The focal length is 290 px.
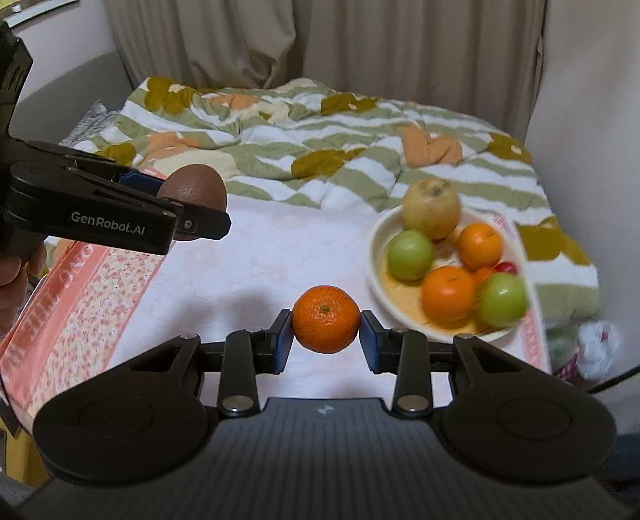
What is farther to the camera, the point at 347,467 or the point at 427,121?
the point at 427,121

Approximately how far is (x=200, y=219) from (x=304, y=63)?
1.35 metres

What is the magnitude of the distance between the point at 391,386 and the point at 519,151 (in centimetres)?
105.0

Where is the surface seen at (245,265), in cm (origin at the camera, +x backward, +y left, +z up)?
(-34.8, 9.3, -2.3)

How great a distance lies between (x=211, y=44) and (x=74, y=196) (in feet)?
4.72

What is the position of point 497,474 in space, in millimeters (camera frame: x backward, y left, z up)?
(-32, -29, -38)

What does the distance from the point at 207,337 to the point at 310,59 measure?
1.33 metres

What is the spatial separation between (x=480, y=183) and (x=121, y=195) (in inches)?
33.62

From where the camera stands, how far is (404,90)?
1.23 metres

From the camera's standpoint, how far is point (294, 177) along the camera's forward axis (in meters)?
0.78

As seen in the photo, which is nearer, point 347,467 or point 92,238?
point 347,467

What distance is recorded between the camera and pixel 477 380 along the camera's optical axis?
6.1 centimetres

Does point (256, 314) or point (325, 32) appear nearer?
point (256, 314)

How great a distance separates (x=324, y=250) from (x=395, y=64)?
1192mm

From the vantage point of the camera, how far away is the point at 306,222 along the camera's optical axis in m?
0.40

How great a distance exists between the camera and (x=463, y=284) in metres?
0.27

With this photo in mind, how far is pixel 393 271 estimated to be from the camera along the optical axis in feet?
1.04

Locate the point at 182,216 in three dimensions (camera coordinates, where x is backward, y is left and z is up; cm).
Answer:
(-13.7, 7.0, 1.5)

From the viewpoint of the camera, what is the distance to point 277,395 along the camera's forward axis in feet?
0.80

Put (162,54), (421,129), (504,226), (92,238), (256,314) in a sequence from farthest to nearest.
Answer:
1. (162,54)
2. (421,129)
3. (504,226)
4. (256,314)
5. (92,238)

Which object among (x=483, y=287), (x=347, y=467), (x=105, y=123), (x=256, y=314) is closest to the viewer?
(x=347, y=467)

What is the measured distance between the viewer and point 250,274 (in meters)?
0.34

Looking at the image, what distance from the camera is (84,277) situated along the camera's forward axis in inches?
12.99
